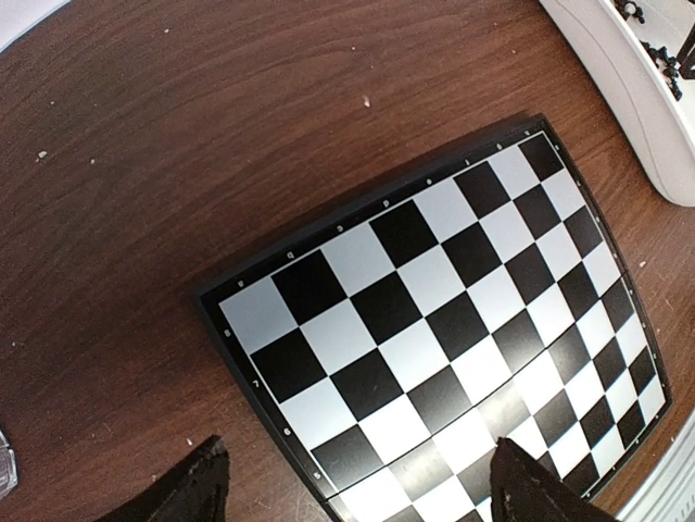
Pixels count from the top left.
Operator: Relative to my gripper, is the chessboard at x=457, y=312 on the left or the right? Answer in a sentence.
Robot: Horizontally, the chessboard at x=457, y=312 is offset from the gripper to the right.
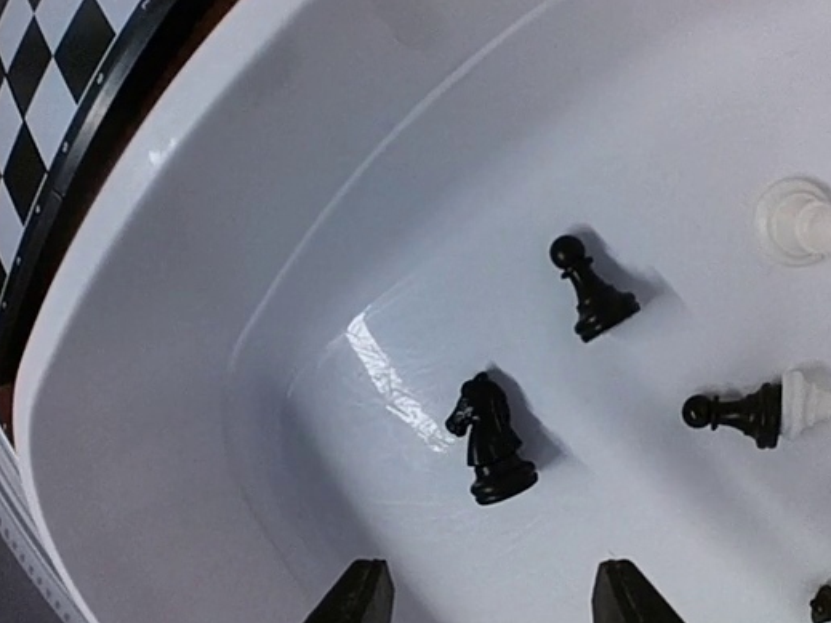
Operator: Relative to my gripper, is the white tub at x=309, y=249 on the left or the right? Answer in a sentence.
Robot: Horizontally, the white tub at x=309, y=249 is offset from the gripper to the left.
